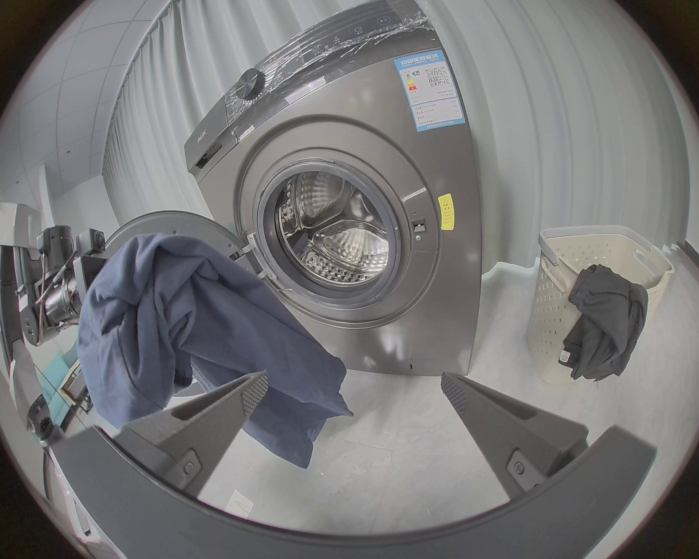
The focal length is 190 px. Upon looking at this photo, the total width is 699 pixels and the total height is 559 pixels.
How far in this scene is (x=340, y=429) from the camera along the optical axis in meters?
0.46

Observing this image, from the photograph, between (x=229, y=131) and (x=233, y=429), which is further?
(x=229, y=131)

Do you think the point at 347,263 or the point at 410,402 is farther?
the point at 347,263

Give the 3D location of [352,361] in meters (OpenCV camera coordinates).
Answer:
(0.008, 0.266, 0.583)

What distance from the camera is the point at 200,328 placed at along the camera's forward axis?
6.31 inches

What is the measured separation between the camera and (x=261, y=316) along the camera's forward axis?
0.21 m

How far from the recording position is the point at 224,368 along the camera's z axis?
0.18 m

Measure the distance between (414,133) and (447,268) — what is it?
22.0 cm

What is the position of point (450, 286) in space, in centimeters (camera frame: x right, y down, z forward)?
(18.5, 1.2, 32.2)

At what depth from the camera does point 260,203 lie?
359 millimetres

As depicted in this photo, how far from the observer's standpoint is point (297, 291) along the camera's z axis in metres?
0.48

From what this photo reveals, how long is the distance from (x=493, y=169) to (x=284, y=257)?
2.782 feet

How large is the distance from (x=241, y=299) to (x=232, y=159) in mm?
316

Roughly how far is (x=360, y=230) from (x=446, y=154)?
17.44 inches

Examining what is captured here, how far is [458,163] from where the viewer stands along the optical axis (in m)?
0.21

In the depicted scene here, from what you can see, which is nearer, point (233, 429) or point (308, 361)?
point (233, 429)

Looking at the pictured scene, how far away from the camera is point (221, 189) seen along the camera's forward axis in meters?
0.37
